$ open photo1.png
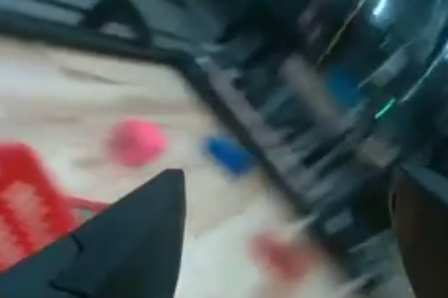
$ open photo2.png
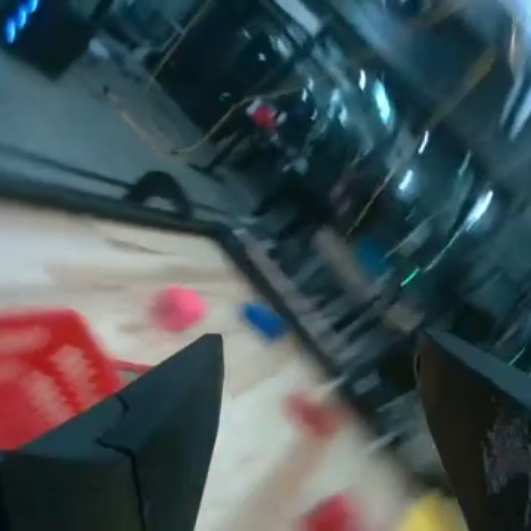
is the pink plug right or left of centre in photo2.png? Left.
